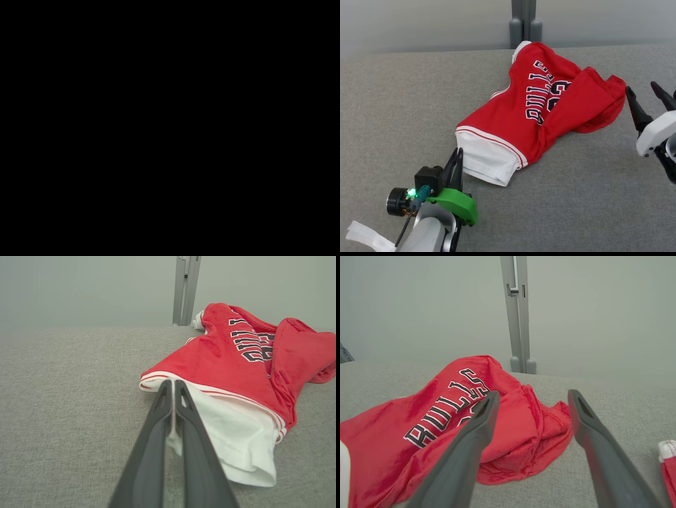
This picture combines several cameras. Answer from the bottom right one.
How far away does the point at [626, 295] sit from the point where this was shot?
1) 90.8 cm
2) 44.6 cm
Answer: 2
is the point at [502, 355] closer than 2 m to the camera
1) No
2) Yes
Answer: 2
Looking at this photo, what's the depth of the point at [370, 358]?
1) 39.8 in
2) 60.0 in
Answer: 1
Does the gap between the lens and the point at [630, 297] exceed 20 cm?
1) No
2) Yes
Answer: 2
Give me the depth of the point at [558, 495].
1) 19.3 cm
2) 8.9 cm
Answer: 1
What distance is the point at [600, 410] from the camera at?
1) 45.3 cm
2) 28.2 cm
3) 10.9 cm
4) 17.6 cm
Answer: 2
